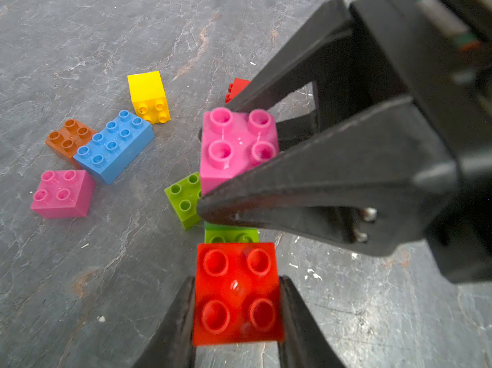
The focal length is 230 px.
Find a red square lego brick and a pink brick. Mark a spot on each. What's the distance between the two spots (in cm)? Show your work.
Red square lego brick: at (236, 277), depth ≈ 8.6 cm
Pink brick: at (62, 196), depth ≈ 17.5 cm
Offset across the image ≈ 13.7 cm
Depth offset = 17.5 − 8.6 = 8.9 cm
Straight-line distance = √(offset across the image² + depth offset²) = √(13.7² + 8.9²) = 16.3 cm
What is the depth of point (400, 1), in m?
0.072
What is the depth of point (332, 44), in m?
0.083
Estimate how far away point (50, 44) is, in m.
0.296
